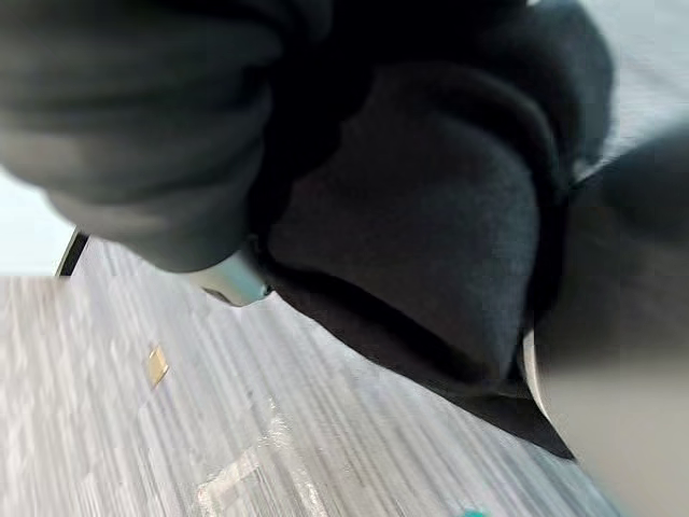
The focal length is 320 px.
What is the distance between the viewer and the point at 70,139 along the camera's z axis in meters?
0.06

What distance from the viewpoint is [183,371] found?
0.94 m

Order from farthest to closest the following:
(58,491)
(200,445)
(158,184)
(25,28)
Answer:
1. (58,491)
2. (200,445)
3. (158,184)
4. (25,28)

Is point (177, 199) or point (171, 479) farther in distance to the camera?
point (171, 479)

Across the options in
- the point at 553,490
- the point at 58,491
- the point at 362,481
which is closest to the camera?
the point at 553,490

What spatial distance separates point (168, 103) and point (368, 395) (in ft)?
1.99

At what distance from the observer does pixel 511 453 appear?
18.41 inches

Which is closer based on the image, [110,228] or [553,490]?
[110,228]

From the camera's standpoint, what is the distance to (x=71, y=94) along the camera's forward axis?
0.187 ft

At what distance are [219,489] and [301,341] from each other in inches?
18.16

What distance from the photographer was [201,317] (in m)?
0.91

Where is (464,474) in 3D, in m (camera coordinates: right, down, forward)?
(0.197, 0.312, 0.498)

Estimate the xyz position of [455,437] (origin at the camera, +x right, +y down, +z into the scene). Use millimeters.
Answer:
(188, 262, 510)

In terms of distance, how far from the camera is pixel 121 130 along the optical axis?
0.210 feet

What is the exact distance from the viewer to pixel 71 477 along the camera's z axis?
1.20 m

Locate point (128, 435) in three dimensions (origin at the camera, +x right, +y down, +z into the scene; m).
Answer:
(-0.664, 0.528, 1.039)

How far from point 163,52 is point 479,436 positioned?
578 millimetres

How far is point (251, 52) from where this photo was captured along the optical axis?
65 mm

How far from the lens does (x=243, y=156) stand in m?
0.08

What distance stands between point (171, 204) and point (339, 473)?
689 mm

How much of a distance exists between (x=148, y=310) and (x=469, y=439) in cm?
99.9

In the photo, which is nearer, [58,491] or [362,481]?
[362,481]
